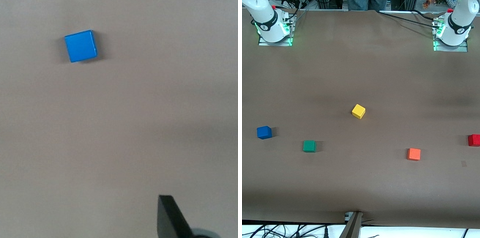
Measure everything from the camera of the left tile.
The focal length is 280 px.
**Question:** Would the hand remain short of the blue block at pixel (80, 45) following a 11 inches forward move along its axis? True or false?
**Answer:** true

